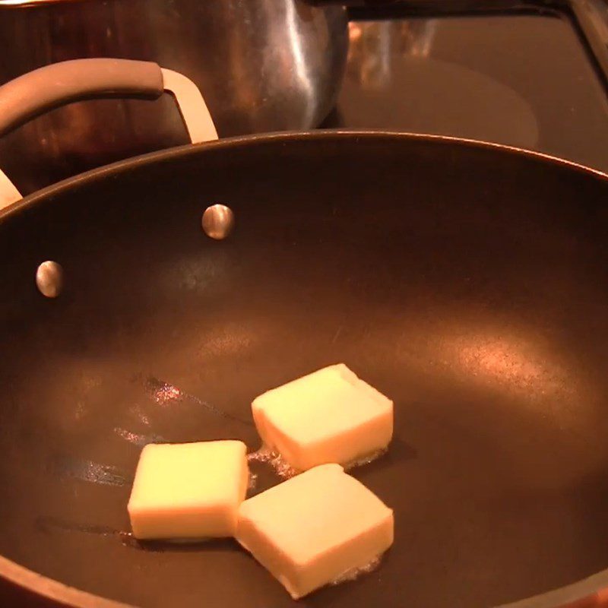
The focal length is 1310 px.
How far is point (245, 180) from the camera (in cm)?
44.8
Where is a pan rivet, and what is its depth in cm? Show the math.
Pixel: (49, 279)
Edges: (48, 260), (50, 297)
Size in pixels = √((50 − 48)² + (297 − 260)²) = 37 px
Physical size ≈ 1.2 cm
Depth = focal length × physical size / size in pixels = 1310 × 1.2 / 37 = 42.5 cm
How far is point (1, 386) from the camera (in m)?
0.407
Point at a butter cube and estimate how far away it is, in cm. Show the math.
Pixel: (315, 528)
Edges: (236, 539), (391, 516)
Size in pixels = √((391 − 236)² + (539 − 516)²) = 157 px
Physical size ≈ 4.5 cm
Depth = focal length × physical size / size in pixels = 1310 × 4.5 / 157 = 37.5 cm
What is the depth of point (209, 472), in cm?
39.8
